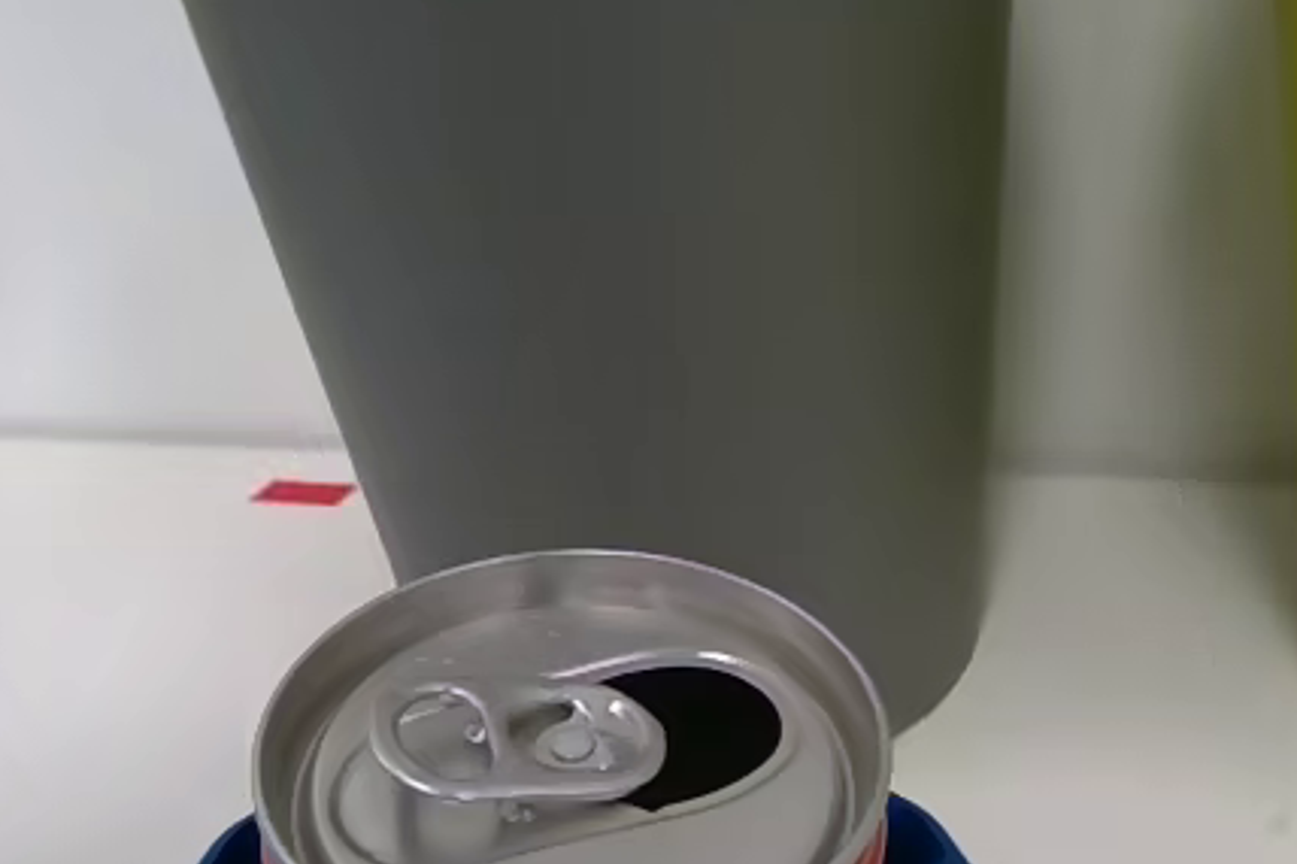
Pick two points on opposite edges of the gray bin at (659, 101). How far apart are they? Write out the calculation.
True size ≈ 16.4 cm
Opposite edges: (234, 131), (999, 177)
Size in the image = √((999 - 234)² + (177 - 131)²) = 766 px
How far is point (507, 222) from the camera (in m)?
0.218
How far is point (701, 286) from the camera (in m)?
0.224
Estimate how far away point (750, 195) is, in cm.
21.6
